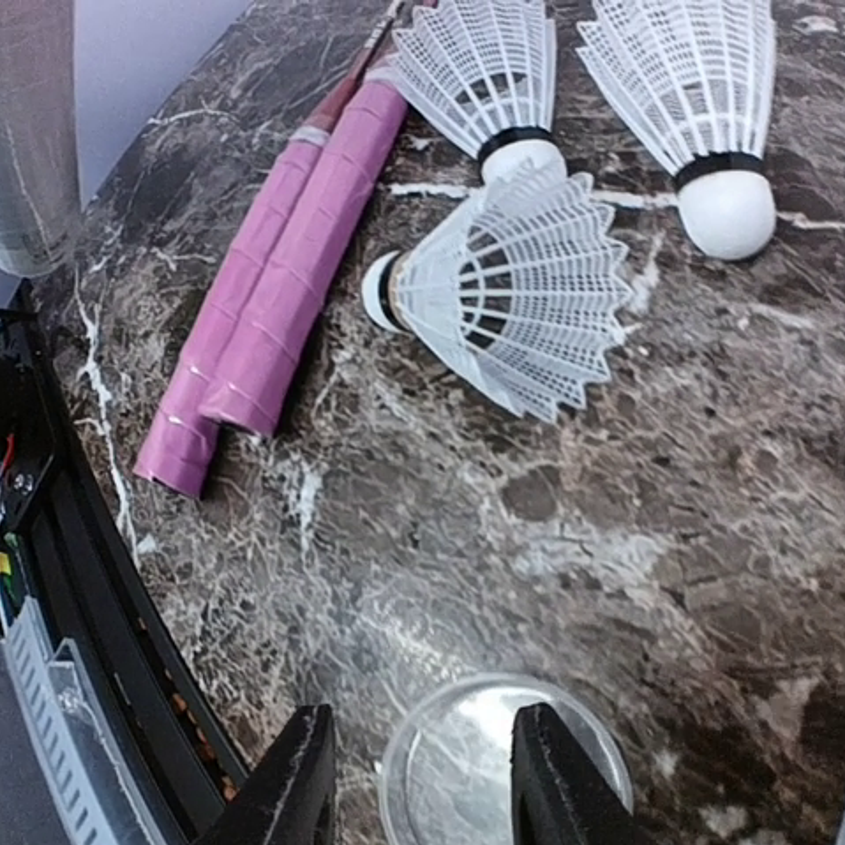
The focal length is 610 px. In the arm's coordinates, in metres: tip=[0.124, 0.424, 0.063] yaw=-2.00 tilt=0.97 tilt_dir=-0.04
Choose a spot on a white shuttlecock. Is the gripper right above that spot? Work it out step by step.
White shuttlecock: at (475, 62)
Spot straight below the gripper: (531, 713)
Gap right in the image ≈ 0.015 m (as if seen from straight overhead; perspective puts the point's pixel left of the landing spot)
Gap up in the image ≈ 0.184 m
Image right, in the arm's axes = (cos(yaw), sin(yaw)) = (cos(-2.00), sin(-2.00)) = (-0.416, -0.909)
Image up, in the arm's axes = (-sin(yaw), cos(yaw)) = (0.909, -0.416)
Move = gap right * image right + gap up * image up = 0.015 * (-0.416, -0.909) + 0.184 * (0.909, -0.416) = (0.161, -0.090) m
New position = tip + move = (0.124, 0.424) + (0.161, -0.090) = (0.285, 0.334) m
Distance to move = sqrt(0.161^2 + (-0.090)^2) = 0.184 m
Lined up (within 0.02 m)? 0.184 >= 0.02, so no
